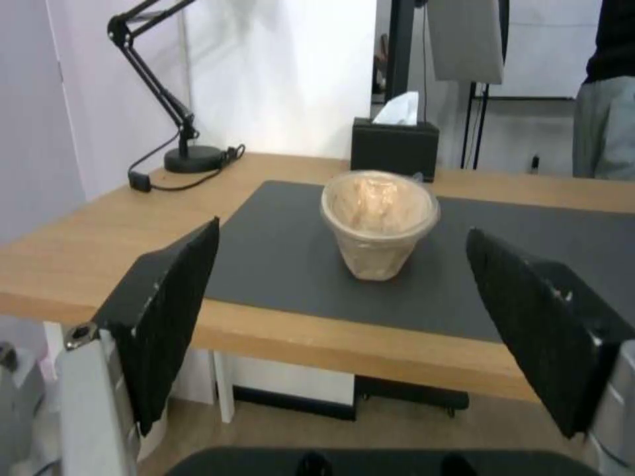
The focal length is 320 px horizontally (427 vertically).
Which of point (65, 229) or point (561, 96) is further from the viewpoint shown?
point (561, 96)

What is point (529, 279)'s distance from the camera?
9.1 centimetres

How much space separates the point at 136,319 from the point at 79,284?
40.0cm

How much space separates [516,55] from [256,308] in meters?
3.085

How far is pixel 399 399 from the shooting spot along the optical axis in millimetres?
1297

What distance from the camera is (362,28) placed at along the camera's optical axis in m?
0.820

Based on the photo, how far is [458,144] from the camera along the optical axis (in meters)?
3.016

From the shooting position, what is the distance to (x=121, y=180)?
102.6cm

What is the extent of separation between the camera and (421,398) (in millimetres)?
1268

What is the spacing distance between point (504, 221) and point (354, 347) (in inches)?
16.25

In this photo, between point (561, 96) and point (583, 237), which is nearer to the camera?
point (583, 237)

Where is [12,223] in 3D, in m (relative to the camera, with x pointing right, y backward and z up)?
(-0.807, -0.840, 0.032)

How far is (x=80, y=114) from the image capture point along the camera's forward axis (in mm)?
982

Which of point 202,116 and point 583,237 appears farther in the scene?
point 202,116

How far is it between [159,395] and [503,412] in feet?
4.863

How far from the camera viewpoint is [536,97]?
2642 millimetres

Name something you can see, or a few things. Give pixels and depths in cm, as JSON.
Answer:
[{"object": "bowl", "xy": [340, 234], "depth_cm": 35.2}]

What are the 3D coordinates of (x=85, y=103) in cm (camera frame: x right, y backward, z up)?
(-70.7, -97.0, 31.1)
